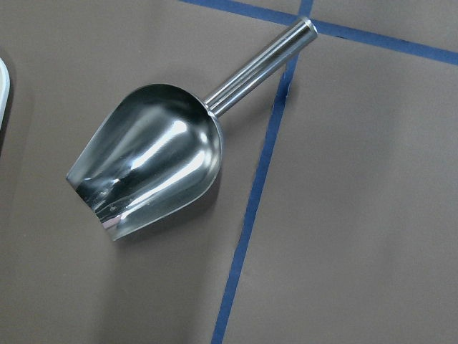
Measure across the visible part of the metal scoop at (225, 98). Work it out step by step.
True size ≈ 23.2 cm
Endpoints: (87, 204), (315, 30)
Size in pixels = √((315 − 87)² + (204 − 30)²) = 287 px
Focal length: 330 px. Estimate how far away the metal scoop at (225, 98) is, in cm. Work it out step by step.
Depth = focal length × true size / size in pixels = 330 × 23.2 / 287 = 26.7 cm
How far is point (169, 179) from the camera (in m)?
0.276
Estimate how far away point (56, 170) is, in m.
0.307
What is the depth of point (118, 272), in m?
0.308
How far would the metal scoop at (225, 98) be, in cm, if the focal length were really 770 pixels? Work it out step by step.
Depth = focal length × true size / size in pixels = 770 × 23.2 / 287 = 62.2 cm
